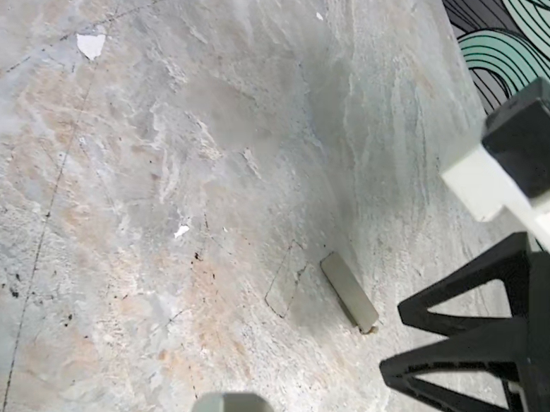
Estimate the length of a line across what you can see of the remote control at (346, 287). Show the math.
Real span ≈ 6.0 cm
Endpoints: (327, 256), (374, 331)
Span in the image = sqrt((374 - 327)^2 + (331 - 256)^2) = 89 px
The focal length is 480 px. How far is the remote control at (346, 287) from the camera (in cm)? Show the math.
Distance from the camera = focal length * real span / span in the image = 480 * 6.0 / 89 = 32.4 cm
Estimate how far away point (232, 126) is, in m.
0.327
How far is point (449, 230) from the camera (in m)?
0.478
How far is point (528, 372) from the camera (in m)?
0.191
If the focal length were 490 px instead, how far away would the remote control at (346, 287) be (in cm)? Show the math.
Distance from the camera = focal length * real span / span in the image = 490 * 6.0 / 89 = 33.0 cm
